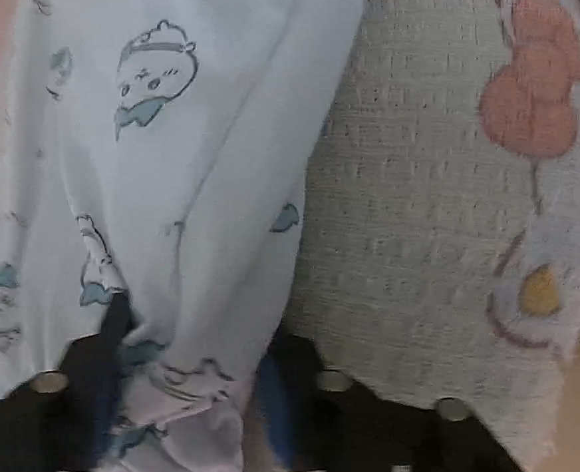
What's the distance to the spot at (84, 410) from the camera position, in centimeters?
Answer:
6.9
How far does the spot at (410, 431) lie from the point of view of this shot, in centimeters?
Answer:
6.9
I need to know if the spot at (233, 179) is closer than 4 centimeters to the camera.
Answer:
nope
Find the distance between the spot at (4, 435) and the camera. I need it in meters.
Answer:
0.052
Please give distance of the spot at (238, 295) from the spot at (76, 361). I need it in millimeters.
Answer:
40
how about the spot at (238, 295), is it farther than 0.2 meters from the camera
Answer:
nope
